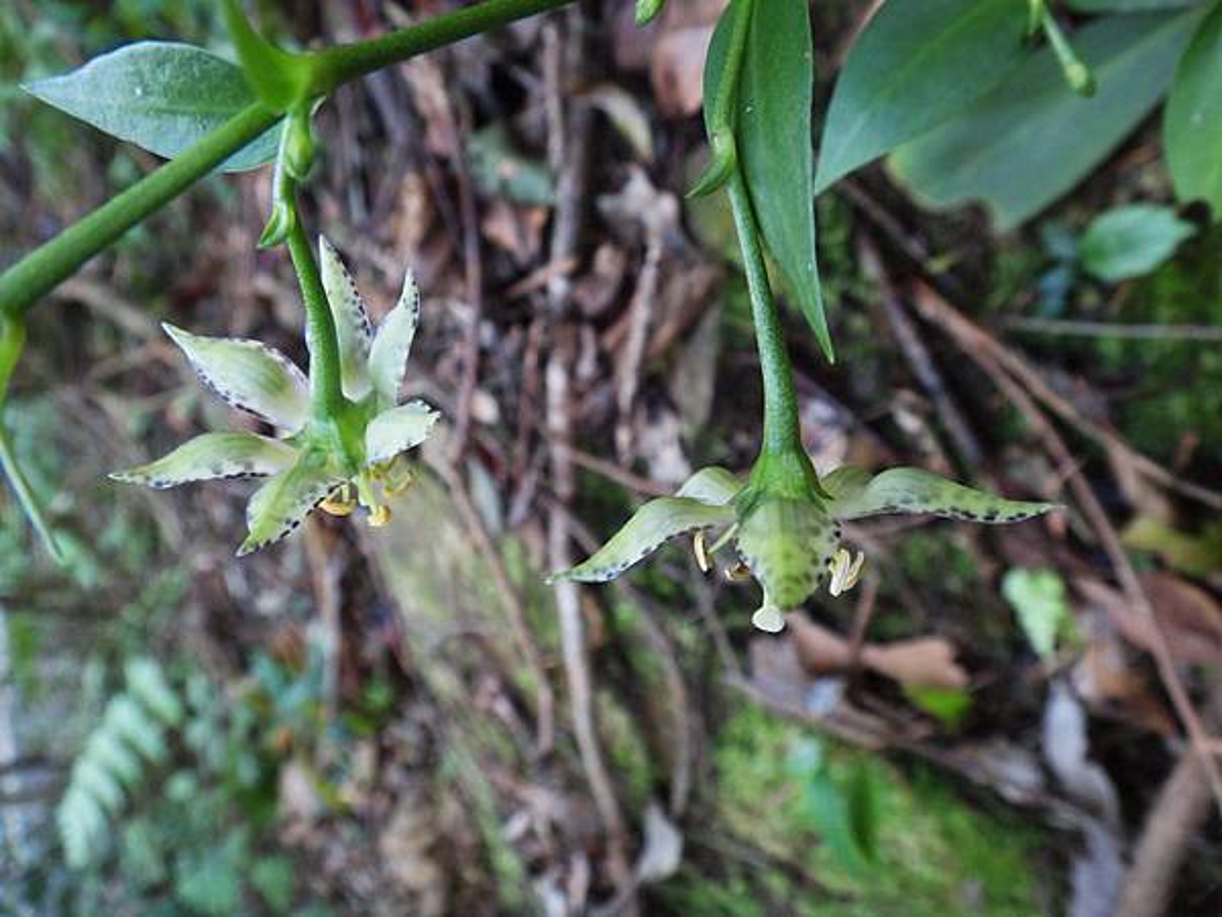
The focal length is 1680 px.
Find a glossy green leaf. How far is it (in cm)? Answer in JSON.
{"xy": [1045, 123], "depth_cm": 21.2}
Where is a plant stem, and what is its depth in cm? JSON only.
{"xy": [766, 331], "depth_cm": 15.4}
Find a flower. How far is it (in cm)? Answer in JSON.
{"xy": [789, 526], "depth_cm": 15.1}
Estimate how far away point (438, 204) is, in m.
0.28
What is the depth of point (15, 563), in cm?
42.4
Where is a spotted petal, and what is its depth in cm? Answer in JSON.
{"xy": [919, 498], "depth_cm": 15.6}
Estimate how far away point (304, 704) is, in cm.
37.6
